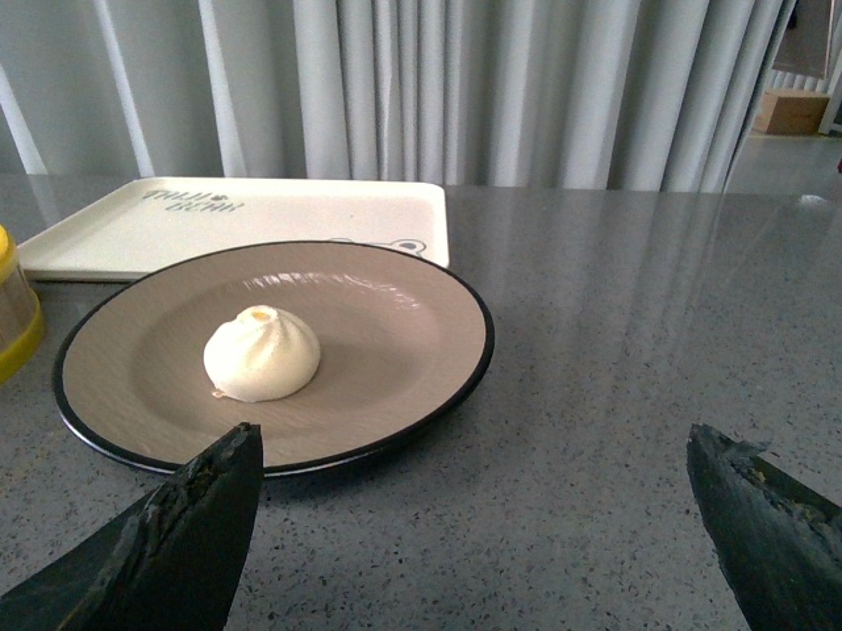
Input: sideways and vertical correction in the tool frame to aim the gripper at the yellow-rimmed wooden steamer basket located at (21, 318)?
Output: Left by 0.264 meters, down by 0.094 meters.
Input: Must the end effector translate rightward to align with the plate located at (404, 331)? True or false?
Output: False.
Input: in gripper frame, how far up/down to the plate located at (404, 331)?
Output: Down by 0.097 meters.
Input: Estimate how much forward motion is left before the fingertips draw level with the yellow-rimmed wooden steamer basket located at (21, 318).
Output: 0.210 meters.
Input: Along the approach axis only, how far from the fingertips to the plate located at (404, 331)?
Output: 0.200 meters.
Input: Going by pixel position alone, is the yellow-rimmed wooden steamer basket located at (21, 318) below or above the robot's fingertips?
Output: Above.
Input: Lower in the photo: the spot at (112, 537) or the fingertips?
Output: The spot at (112, 537).
